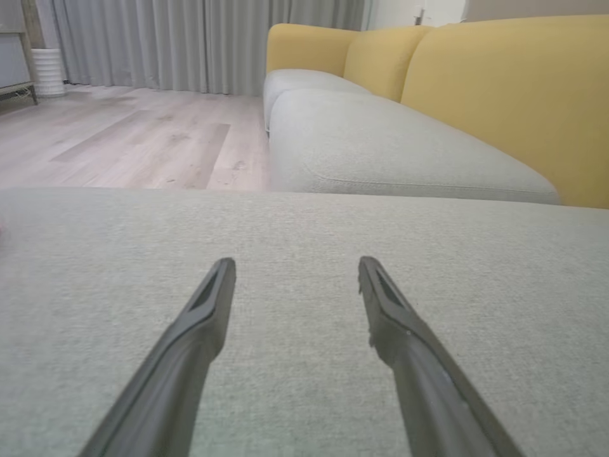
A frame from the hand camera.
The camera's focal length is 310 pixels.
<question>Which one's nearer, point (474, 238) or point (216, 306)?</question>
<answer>Should be point (216, 306).</answer>
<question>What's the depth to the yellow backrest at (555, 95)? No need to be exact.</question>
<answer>It's 71 cm away.</answer>
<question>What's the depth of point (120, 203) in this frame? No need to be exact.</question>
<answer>About 31 cm from the camera.</answer>
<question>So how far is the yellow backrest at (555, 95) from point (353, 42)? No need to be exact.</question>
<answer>Straight line: 200 cm.</answer>
